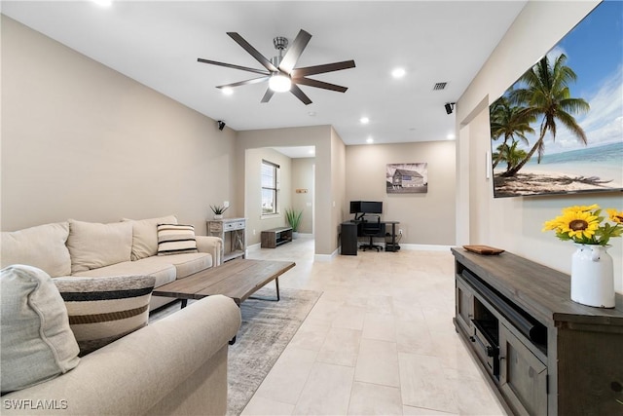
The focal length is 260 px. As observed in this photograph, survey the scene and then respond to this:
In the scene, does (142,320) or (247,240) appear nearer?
(142,320)

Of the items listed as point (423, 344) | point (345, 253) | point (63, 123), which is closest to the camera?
point (423, 344)

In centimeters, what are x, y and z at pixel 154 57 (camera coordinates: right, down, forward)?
(-171, -163, 285)

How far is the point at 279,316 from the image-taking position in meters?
2.69

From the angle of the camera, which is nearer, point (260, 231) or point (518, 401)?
point (518, 401)

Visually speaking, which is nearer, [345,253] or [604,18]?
[604,18]

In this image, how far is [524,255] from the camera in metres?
2.01

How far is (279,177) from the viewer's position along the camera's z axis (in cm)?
801

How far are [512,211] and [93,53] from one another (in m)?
4.36

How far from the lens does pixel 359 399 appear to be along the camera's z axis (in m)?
1.56

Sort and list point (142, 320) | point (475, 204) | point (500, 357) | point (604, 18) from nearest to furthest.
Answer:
point (142, 320) → point (604, 18) → point (500, 357) → point (475, 204)

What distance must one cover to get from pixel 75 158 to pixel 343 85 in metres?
3.16

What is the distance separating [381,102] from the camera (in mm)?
4023

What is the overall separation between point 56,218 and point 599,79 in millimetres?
4176

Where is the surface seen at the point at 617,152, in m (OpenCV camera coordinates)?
(1.37, -0.25, 1.17)

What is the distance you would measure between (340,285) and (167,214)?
2750 millimetres

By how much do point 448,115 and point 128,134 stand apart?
193 inches

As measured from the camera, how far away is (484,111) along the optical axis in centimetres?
322

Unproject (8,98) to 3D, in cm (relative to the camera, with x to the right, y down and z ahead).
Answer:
(-258, -93, 222)

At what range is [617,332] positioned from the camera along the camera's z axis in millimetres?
983

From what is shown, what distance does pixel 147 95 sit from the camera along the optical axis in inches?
139

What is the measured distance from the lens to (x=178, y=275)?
2744 millimetres

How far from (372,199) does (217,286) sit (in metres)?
5.28
